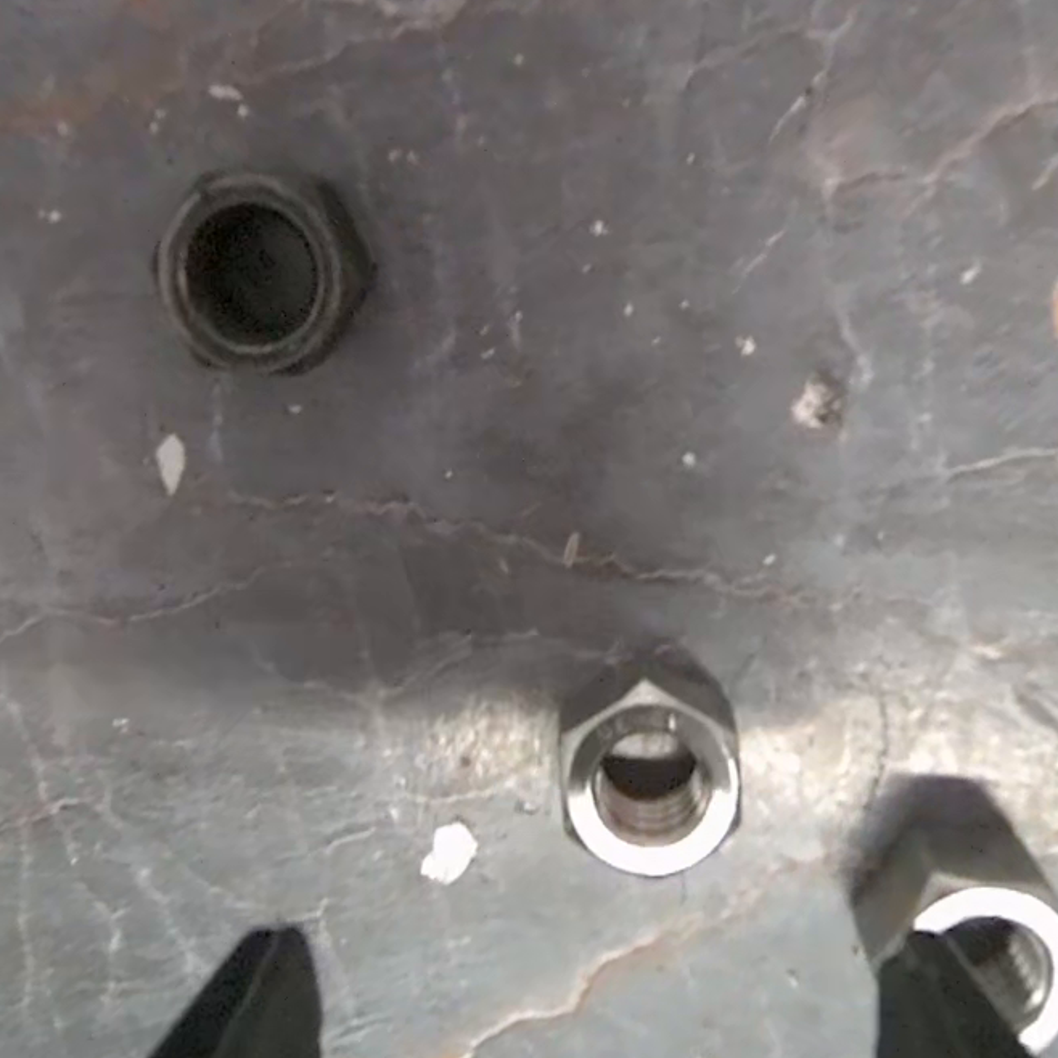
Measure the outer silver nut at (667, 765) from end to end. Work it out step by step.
Actual size: about 2.2 cm
Endpoints: (558, 774), (737, 760)
Size in pixels = sqrt((737 - 558)^2 + (774 - 760)^2) = 180 px
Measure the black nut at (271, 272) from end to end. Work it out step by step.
Actual size: about 2.4 cm
Endpoints: (156, 272), (372, 272)
Size in pixels = 372 - 156 = 216 px
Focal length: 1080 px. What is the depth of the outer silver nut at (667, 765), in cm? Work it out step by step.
Distance = focal length * actual size / size in pixels = 1080 * 2.2 / 180 = 13.2 cm
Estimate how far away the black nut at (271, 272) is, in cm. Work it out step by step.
Distance = focal length * actual size / size in pixels = 1080 * 2.4 / 216 = 12.0 cm
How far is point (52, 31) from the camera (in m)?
0.126
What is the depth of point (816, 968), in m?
0.144
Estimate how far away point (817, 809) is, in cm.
14.0
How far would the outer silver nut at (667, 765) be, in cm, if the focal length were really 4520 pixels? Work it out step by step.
Distance = focal length * actual size / size in pixels = 4520 * 2.2 / 180 = 55.2 cm
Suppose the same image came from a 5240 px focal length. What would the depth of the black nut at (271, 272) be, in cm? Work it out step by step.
Distance = focal length * actual size / size in pixels = 5240 * 2.4 / 216 = 58.2 cm
